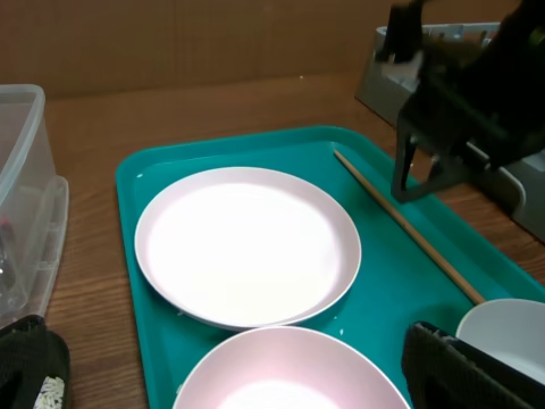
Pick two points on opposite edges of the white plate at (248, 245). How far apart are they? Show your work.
Real size ≈ 18.1 cm
Edge pixels: (137, 259), (356, 234)
Size in pixels = √((356 − 137)² + (259 − 234)²) = 220 px
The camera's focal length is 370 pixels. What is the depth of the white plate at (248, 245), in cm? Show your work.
Depth = focal length × real size ÷ size in pixels = 370 × 18.1 ÷ 220 = 30.4 cm
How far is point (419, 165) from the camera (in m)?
0.443
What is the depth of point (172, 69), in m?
0.584
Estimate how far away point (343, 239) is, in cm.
31.7
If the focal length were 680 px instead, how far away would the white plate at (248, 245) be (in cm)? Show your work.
Depth = focal length × real size ÷ size in pixels = 680 × 18.1 ÷ 220 = 55.9 cm
